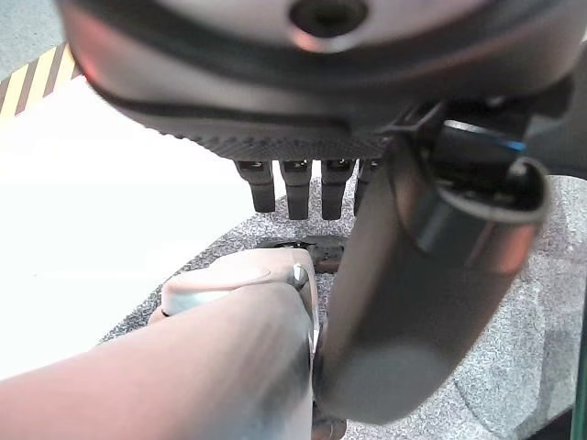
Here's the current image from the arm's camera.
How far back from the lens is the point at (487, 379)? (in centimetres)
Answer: 51.7 centimetres, roughly.
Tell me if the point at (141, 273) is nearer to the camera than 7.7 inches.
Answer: No.
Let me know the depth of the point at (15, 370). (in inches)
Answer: Approximately 17.2 inches.
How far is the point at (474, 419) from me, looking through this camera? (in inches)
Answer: I'd estimate 20.1 inches.
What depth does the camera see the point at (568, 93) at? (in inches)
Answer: Its depth is about 2.0 inches.
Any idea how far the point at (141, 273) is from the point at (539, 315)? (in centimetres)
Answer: Roughly 74.9 centimetres.
